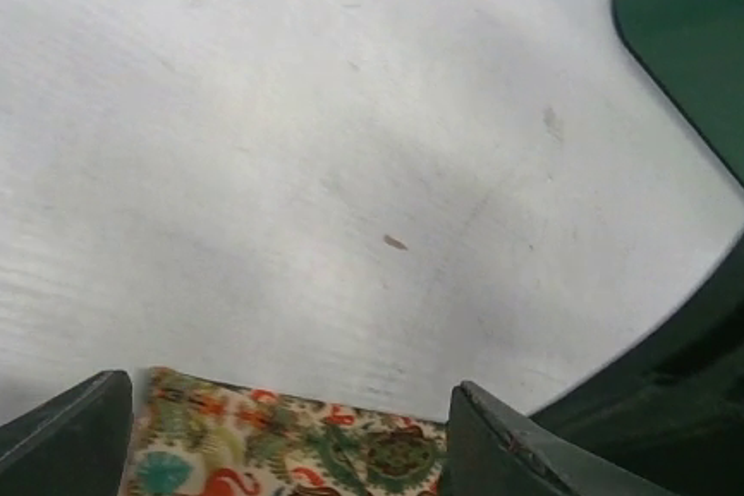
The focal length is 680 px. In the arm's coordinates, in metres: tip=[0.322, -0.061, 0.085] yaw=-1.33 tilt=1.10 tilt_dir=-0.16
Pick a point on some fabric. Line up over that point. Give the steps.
Fabric: at (231, 462)
Going straight down, the gripper lands at: (165, 384)
Offset right in the image ≈ 0.022 m
Offset up in the image ≈ -0.024 m
Image right, in the arm's axes = (cos(yaw), sin(yaw)) = (cos(-1.33), sin(-1.33)) = (0.238, -0.971)
Image up, in the arm's axes = (-sin(yaw), cos(yaw)) = (0.971, 0.238)
Move = offset right × image right + offset up × image up = 0.022 × (0.238, -0.971) + (-0.024) × (0.971, 0.238) = (-0.018, -0.027) m
Target = tip + move = (0.322, -0.061) + (-0.018, -0.027) = (0.304, -0.088) m
Distance to move = √((-0.018)² + (-0.027)²) = 0.032 m
Lined up to begin with (within 0.02 m)? 0.032 ≥ 0.02, so no
